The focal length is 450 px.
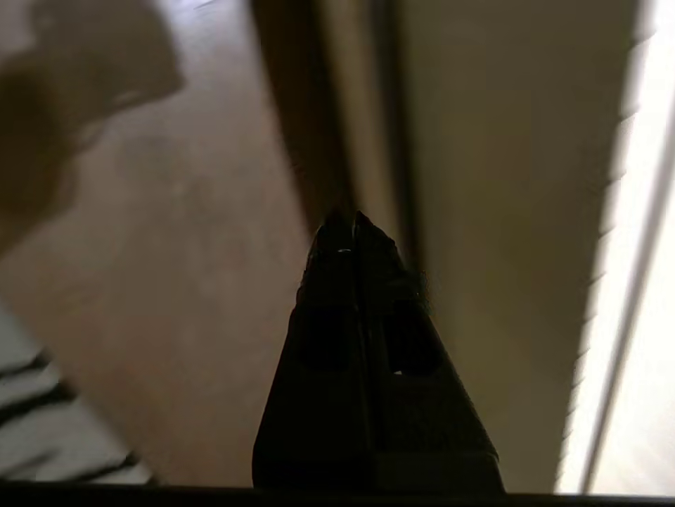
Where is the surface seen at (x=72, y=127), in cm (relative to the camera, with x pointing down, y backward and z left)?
(-13.2, -45.8, 27.9)

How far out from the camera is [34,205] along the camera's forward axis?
0.482 meters

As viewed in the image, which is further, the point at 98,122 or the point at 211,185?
the point at 211,185

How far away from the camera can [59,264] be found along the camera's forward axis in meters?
0.525

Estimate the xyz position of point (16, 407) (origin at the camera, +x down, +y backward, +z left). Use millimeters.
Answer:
(215, -600, 449)

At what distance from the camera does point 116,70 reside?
447 millimetres

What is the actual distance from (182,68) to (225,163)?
115 millimetres

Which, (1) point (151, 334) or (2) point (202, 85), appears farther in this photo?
(1) point (151, 334)

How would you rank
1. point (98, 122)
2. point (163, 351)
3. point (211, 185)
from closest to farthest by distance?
1. point (98, 122)
2. point (211, 185)
3. point (163, 351)

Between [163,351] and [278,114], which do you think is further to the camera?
[163,351]

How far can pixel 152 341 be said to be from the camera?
629mm

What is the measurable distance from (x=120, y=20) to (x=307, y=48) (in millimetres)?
192

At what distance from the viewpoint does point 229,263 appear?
2.007 ft

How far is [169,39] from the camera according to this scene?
45.0 centimetres

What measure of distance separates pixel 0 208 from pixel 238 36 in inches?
12.56

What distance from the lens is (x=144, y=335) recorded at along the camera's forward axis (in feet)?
2.029

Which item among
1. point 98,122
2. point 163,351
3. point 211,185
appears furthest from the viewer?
point 163,351

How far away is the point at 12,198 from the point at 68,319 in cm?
17.3

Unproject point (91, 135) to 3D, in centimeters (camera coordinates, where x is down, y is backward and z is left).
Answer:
(-12.6, -46.9, 26.4)

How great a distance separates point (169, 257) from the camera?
0.574 meters

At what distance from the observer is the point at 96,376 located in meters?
0.623

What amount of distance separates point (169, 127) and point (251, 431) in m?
0.554

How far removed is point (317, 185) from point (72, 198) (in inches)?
11.54
